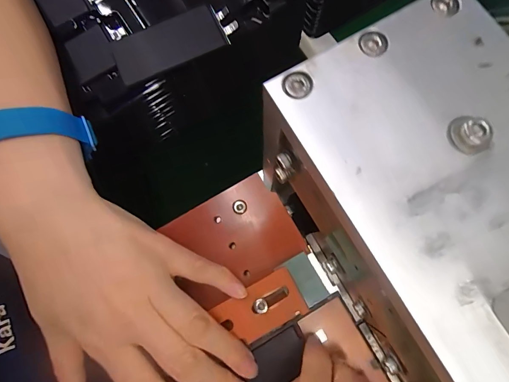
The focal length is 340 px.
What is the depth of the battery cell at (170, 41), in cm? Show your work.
Endpoints: (117, 67), (220, 23)
Real size ~ 8.8 cm
Size in pixels = sqrt((220 - 117)**2 + (67 - 23)**2) = 112 px
Distance = focal length * real size / size in pixels = 340 * 8.8 / 112 = 26.7 cm
